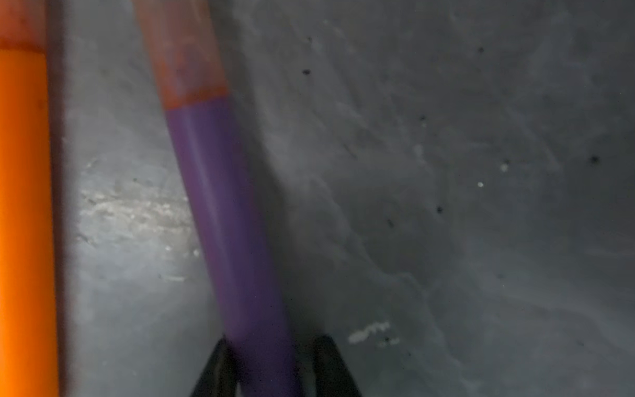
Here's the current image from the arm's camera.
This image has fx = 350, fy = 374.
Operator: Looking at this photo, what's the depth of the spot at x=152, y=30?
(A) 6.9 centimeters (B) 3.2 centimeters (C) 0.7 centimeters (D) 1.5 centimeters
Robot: (A) 6.9 centimeters
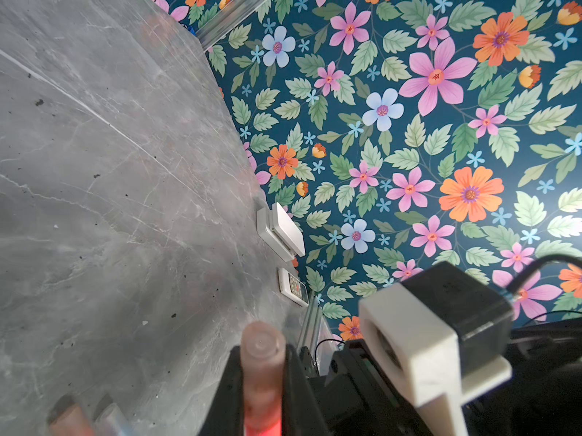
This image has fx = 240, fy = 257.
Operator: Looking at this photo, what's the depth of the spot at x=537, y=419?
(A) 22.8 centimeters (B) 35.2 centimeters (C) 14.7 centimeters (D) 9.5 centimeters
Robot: (C) 14.7 centimeters
